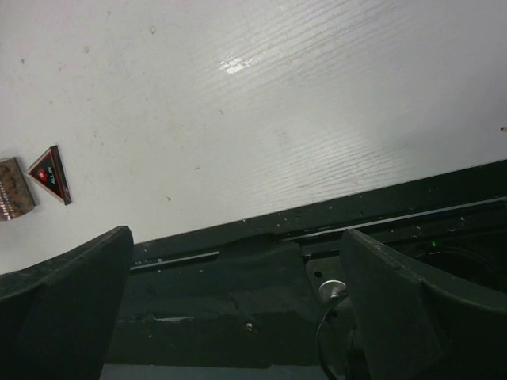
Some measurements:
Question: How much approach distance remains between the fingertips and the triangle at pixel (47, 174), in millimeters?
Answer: 182 millimeters

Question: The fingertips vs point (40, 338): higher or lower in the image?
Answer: Higher

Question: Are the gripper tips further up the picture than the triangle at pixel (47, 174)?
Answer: No

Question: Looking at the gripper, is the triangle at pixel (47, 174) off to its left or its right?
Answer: Left

